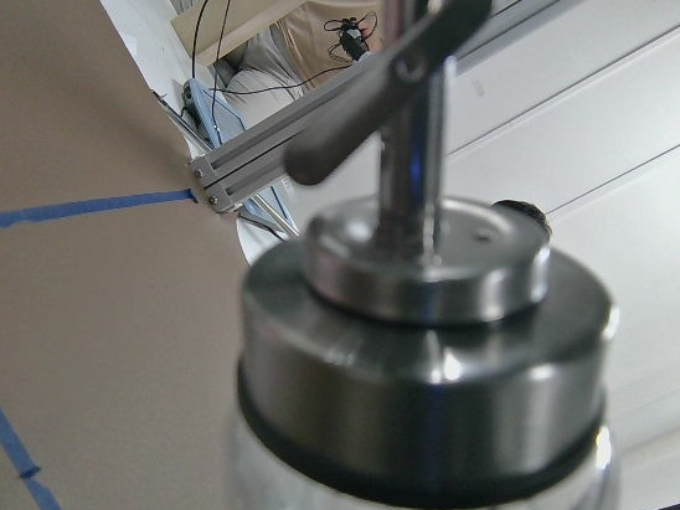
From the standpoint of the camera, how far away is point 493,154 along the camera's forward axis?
242.9cm

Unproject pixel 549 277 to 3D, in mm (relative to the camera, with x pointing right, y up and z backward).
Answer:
(83, -9, -227)

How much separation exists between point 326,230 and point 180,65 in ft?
3.500

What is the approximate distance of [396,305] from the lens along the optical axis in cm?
17.9

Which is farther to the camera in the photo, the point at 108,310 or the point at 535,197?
the point at 535,197

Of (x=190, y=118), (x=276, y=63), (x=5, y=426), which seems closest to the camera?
(x=5, y=426)

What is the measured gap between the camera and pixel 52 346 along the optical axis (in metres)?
0.322

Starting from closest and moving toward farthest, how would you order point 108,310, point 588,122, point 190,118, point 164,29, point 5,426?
point 5,426 → point 108,310 → point 190,118 → point 164,29 → point 588,122

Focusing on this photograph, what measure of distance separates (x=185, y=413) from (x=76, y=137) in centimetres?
23.3

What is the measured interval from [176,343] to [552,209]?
7.401 ft

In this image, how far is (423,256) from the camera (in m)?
0.188

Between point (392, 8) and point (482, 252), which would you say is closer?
point (392, 8)

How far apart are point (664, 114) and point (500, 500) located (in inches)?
101.13

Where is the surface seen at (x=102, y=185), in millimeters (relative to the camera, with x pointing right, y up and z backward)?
(-188, 55, -453)

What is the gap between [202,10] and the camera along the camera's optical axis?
1.224 m

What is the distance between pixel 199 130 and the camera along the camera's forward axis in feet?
3.407

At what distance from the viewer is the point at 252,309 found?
7.68 inches

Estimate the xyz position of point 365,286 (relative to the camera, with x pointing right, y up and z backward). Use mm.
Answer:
(8, -10, -181)

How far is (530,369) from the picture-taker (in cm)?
17.5

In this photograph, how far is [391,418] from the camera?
16.5 cm

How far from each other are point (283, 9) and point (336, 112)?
118.0 centimetres

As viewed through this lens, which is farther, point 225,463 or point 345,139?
point 225,463

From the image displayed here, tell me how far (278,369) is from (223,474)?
268 mm
